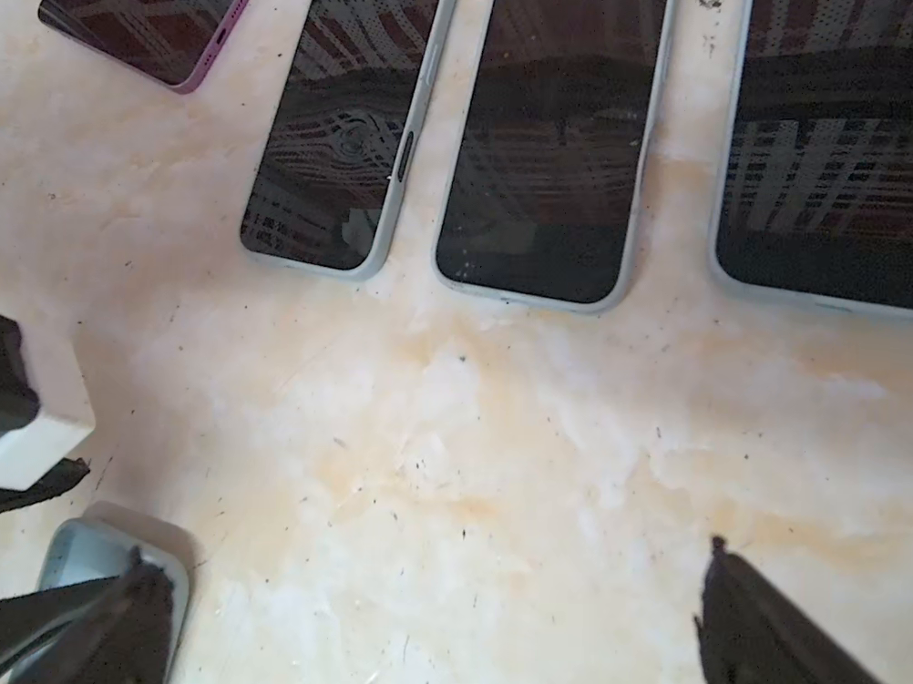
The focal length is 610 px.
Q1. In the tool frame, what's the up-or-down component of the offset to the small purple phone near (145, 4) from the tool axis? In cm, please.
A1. up: 5.4 cm

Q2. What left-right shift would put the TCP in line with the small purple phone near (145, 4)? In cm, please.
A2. left: 15.9 cm

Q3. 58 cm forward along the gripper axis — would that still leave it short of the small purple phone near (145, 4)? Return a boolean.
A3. false

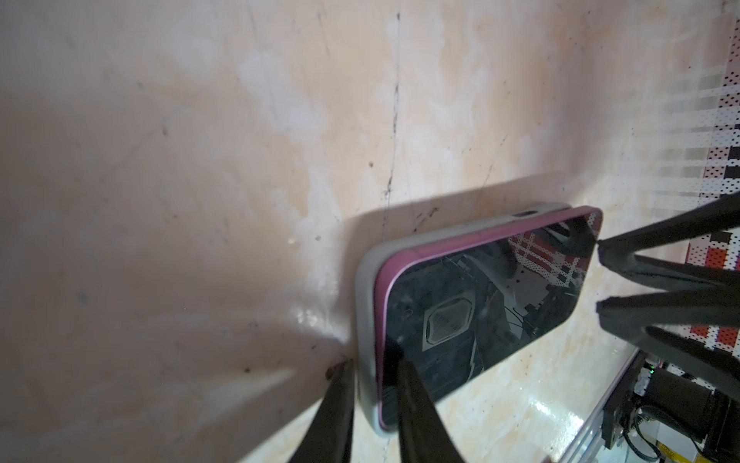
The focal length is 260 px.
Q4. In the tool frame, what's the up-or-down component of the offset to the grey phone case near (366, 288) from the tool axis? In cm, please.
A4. up: 3.2 cm

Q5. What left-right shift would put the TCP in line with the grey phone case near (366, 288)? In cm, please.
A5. left: 0.2 cm

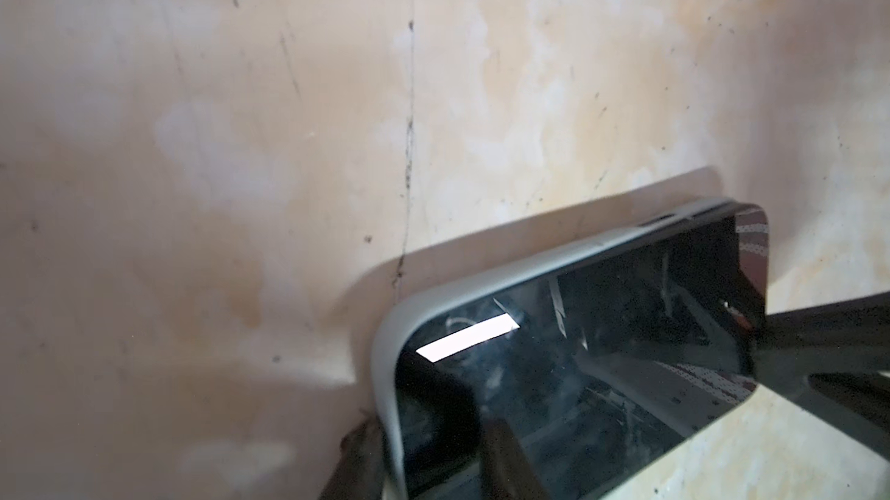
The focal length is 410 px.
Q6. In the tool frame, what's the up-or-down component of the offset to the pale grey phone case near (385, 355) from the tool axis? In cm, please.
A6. up: 2.3 cm

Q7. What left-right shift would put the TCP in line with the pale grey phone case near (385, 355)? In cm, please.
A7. left: 1.0 cm

